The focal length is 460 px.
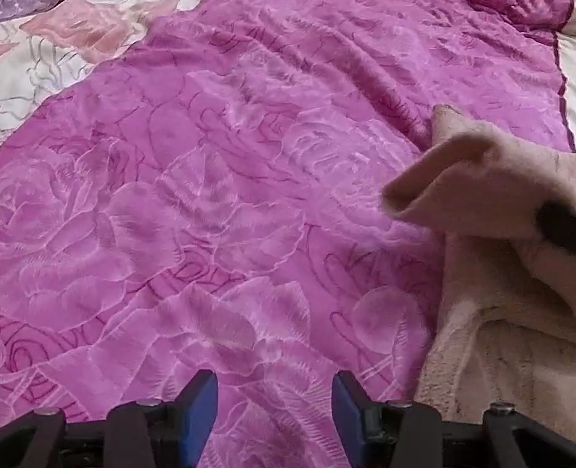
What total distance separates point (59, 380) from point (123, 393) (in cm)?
2.5

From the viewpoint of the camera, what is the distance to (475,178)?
0.622 ft

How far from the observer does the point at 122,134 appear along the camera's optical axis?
27.2cm

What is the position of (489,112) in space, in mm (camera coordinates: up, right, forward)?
(120, 193, 407)

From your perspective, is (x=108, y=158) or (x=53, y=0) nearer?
(x=108, y=158)

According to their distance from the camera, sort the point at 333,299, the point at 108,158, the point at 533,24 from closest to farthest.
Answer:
the point at 333,299, the point at 108,158, the point at 533,24

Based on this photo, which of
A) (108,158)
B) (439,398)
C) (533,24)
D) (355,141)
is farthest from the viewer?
(533,24)

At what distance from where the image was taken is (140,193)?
0.802 feet

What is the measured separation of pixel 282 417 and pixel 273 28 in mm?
356

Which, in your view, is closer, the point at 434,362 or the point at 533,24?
the point at 434,362

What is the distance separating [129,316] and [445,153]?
0.155 meters

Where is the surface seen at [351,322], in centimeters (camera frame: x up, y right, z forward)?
(-4.2, 3.0, 21.5)

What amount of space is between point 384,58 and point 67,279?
1.114 feet

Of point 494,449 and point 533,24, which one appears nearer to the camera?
point 494,449

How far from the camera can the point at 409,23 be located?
49.1 centimetres

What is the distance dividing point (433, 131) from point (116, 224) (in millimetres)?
229

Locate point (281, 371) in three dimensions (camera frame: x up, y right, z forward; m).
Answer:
(-0.058, -0.003, 0.191)

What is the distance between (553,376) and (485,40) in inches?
18.90

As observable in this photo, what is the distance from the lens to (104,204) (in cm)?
23.4

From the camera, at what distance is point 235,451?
166 millimetres

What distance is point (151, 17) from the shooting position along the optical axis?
38.2 cm

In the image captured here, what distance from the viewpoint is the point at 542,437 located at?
3.09 inches

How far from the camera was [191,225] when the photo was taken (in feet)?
0.778
